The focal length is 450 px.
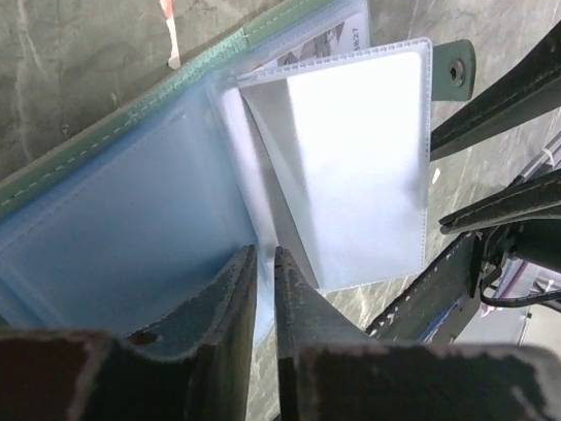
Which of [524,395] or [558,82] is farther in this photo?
[558,82]

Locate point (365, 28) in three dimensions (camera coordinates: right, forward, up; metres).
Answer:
(0.030, 0.154, 0.064)

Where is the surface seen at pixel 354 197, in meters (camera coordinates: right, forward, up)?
(0.023, 0.142, 0.004)

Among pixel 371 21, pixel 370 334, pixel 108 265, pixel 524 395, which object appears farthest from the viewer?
pixel 370 334

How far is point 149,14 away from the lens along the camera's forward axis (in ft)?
0.34

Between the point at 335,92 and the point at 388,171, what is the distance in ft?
0.10

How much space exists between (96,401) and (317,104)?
0.10m

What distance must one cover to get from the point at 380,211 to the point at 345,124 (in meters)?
0.03

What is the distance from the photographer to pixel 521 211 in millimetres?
121

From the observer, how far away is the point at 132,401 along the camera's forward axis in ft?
0.13

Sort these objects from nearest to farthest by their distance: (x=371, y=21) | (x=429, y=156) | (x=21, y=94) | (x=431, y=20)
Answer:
(x=21, y=94)
(x=429, y=156)
(x=371, y=21)
(x=431, y=20)

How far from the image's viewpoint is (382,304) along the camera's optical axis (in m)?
0.27

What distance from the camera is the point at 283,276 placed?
11.1 centimetres

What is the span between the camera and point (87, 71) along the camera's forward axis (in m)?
0.10

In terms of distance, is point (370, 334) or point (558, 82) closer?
point (558, 82)

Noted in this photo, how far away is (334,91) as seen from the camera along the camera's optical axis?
0.12 meters

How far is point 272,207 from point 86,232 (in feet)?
0.19

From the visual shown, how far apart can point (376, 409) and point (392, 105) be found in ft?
0.34

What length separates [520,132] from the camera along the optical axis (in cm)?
38.3

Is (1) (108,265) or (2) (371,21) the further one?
(2) (371,21)

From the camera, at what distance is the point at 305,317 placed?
0.09m

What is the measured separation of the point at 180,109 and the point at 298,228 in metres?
0.06

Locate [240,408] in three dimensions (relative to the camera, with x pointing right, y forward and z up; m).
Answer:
(-0.009, 0.104, -0.046)
